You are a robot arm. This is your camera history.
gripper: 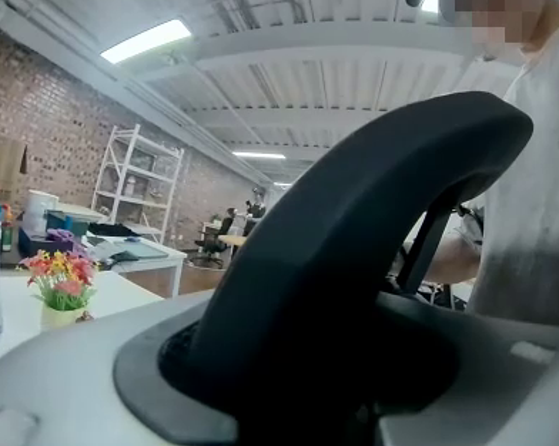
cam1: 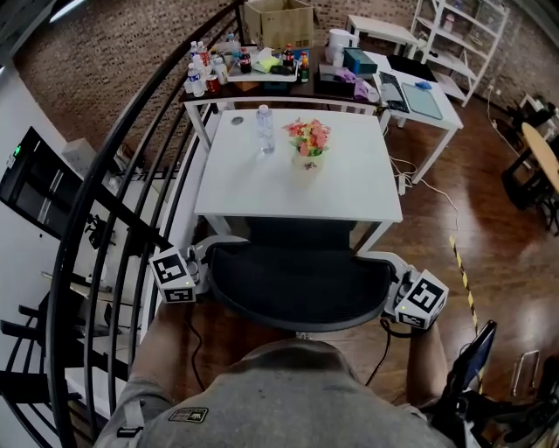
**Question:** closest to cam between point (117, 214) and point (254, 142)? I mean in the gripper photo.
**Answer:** Point (117, 214).

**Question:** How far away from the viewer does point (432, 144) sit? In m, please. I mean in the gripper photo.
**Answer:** 0.07 m.

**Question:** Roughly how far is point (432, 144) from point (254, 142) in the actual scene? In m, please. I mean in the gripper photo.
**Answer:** 5.04 m.

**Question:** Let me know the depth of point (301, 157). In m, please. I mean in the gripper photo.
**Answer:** 4.72 m.

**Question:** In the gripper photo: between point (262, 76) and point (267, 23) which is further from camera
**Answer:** Point (262, 76).

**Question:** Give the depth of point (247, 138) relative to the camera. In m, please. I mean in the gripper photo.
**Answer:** 4.57 m.

